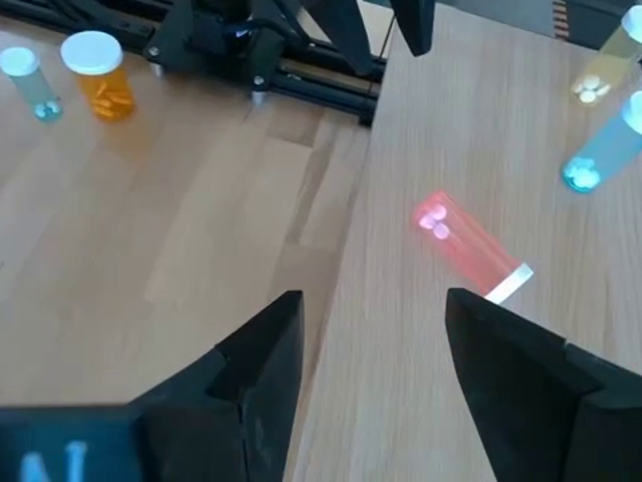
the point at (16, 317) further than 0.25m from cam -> yes
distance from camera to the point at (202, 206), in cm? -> 38.5cm
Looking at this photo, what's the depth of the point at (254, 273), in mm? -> 363mm
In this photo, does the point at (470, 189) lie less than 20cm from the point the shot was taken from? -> no
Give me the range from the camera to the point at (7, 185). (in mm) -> 369mm
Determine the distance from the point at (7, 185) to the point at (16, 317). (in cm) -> 12.0cm
